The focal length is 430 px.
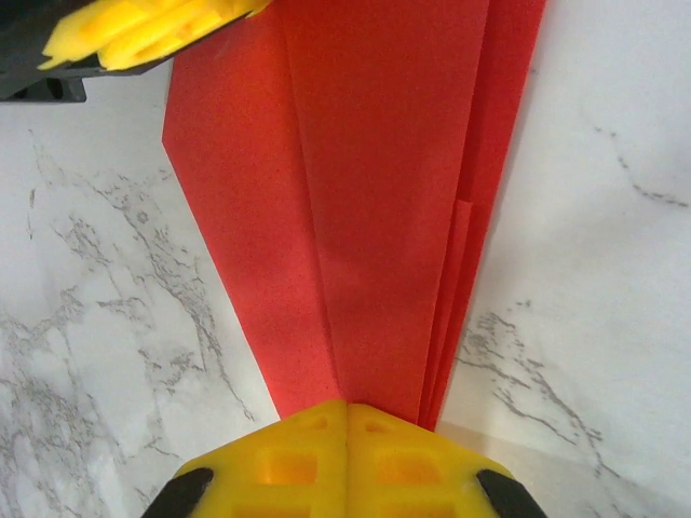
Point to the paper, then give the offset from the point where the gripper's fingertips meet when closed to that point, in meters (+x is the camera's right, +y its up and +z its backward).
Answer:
[367, 194], offset (0.004, 0.050, 0.005)

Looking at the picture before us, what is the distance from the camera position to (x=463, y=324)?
81mm

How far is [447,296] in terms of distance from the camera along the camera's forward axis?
0.268 ft

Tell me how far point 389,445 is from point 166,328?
8.6cm

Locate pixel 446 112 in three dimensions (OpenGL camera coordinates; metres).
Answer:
(0.019, 0.028, -0.079)

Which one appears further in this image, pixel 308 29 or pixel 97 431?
pixel 97 431

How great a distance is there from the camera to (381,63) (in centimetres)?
8.4

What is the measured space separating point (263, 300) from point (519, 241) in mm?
62

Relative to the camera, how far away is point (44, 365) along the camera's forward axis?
0.577 feet

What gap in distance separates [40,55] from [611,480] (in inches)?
4.32

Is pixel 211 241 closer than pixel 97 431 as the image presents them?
Yes

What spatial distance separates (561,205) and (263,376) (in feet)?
0.259

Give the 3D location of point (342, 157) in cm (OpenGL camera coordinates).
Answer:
(-0.1, 2.3, -9.1)

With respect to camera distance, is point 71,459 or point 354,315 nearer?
point 354,315

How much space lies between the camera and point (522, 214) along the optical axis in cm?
7.4

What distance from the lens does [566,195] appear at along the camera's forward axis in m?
0.070

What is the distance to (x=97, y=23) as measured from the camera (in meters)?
0.061

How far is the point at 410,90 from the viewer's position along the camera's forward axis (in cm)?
8.2
